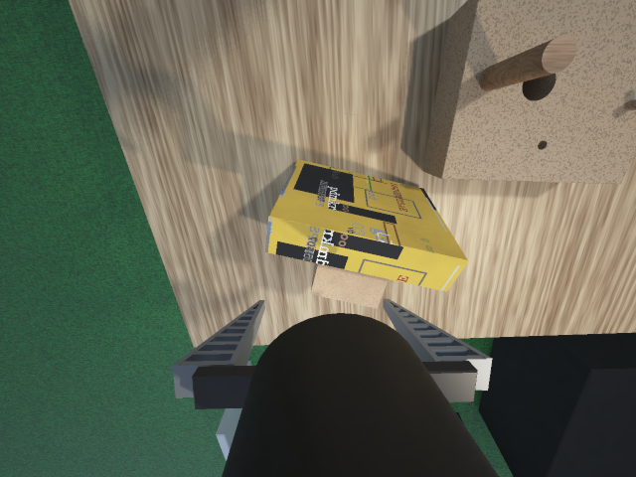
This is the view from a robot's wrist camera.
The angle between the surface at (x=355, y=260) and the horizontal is 12 degrees.
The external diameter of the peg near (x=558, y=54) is 18 mm.
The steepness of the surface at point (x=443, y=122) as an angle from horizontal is 90 degrees.
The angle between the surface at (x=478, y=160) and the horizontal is 0 degrees.
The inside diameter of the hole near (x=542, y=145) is 7 mm.
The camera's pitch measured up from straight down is 23 degrees.
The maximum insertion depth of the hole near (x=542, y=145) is 5 mm.
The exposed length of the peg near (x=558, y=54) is 66 mm.
